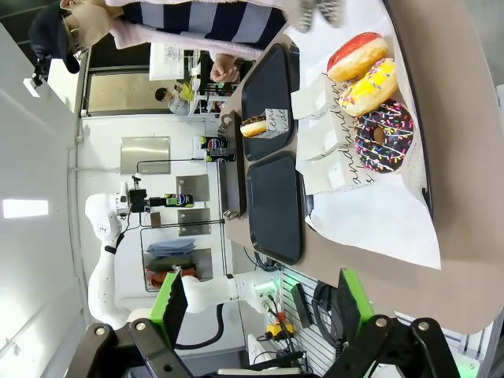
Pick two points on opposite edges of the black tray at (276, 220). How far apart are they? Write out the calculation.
Actual size ~ 27.1 cm
Opposite edges: (272, 155), (276, 260)
Size in pixels = sqrt((276 - 272)**2 + (260 - 155)**2) = 105 px
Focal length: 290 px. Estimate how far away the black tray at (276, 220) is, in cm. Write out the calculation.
Depth = focal length * actual size / size in pixels = 290 * 27.1 / 105 = 74.8 cm
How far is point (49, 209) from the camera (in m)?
2.51
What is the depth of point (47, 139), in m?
2.51
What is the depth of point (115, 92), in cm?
339.1
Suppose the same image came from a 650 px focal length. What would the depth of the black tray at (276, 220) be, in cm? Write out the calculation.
Depth = focal length * actual size / size in pixels = 650 * 27.1 / 105 = 167.8 cm
